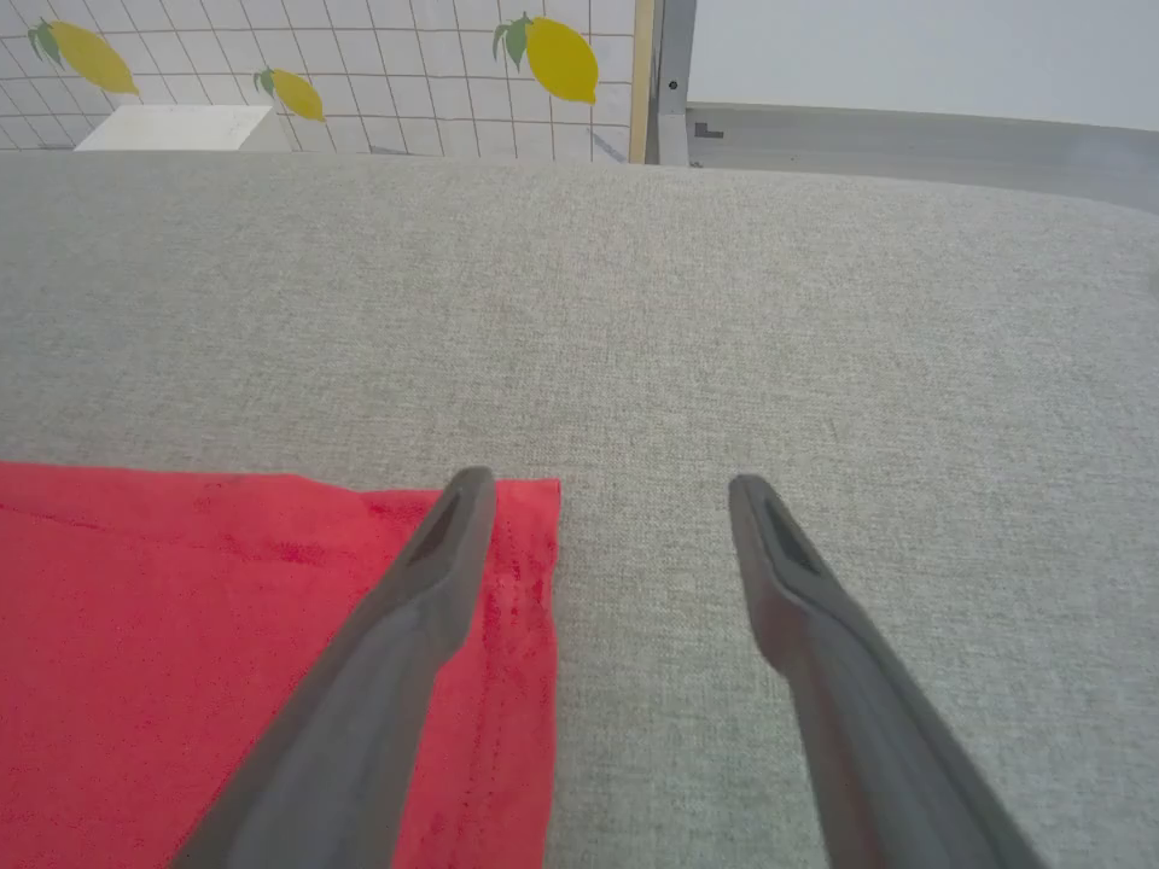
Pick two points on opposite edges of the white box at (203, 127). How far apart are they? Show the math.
Real size ≈ 23.9 cm
Edges: (97, 127), (280, 127)
Size in the image = 280 - 97 = 183 px
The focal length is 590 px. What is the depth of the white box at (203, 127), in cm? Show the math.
Depth = focal length · real size / size in the image = 590 · 23.9 / 183 = 77.1 cm
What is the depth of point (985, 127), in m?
0.85
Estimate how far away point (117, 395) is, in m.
0.18
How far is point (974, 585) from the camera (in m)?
0.15
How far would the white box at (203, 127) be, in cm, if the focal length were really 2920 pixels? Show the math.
Depth = focal length · real size / size in the image = 2920 · 23.9 / 183 = 381.4 cm
